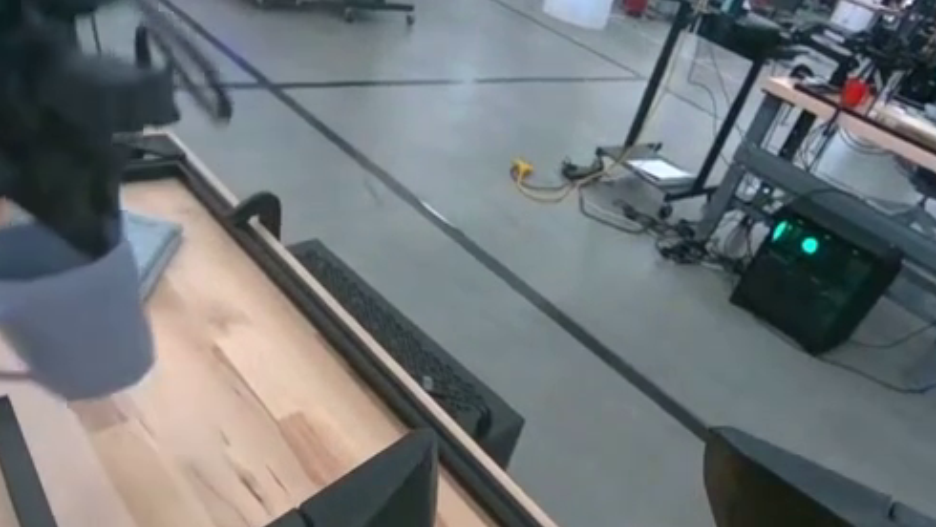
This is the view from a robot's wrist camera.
In this image, is the slate blue mug less than 32 inches from the tips of the fingers? (Y/N)
Y
